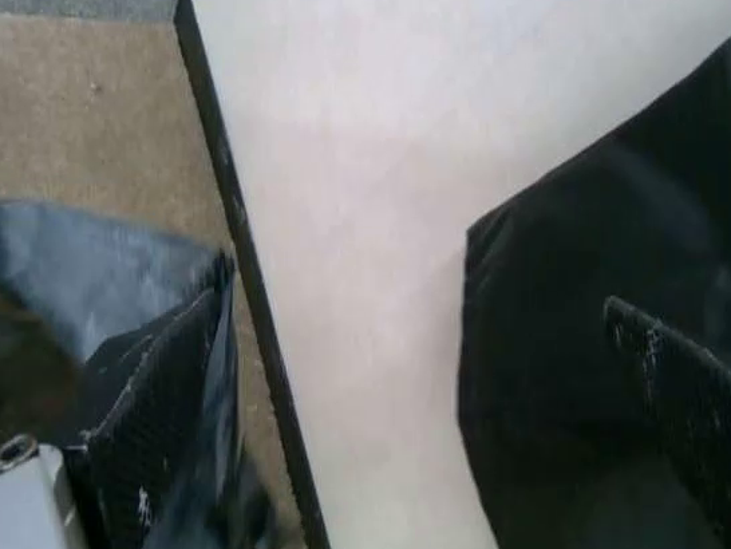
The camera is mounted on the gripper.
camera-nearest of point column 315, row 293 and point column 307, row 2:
point column 307, row 2
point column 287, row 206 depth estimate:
45.7 cm
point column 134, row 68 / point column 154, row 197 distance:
13.9 cm
